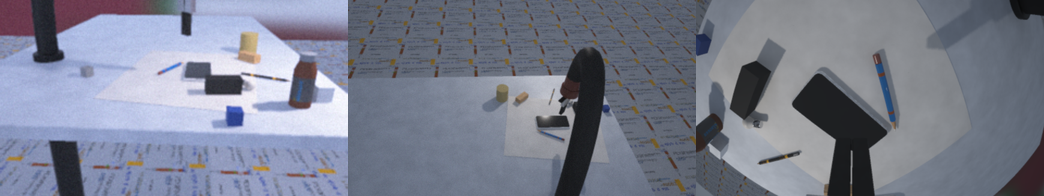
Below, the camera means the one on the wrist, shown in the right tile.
does the gripper need to shift left to line up with the block seen at [749, 88]
=> Yes.
Move the end effector until it points at the bottle seen at [702, 135] — how far in each direction, sideways and vertical?
=> Left 272 millimeters / down 44 millimeters.
Give me the range from the camera to the block seen at [749, 88].
=> 169 millimeters.
Along the tool's pointing axis, how far past the tip is the bottle seen at [702, 135]?
=> 33 millimeters.
